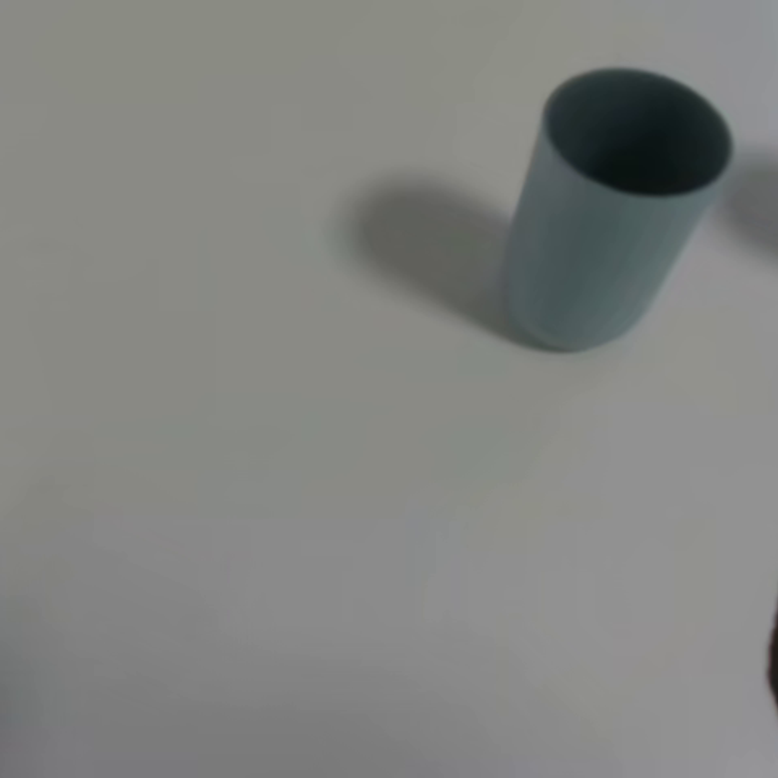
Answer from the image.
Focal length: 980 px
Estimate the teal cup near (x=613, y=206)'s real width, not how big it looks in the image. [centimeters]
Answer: Looks like 5.8 centimeters.
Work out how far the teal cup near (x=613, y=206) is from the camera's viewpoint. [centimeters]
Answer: I'd estimate 32.0 centimeters.
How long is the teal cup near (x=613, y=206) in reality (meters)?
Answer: It comes to about 0.104 meters.
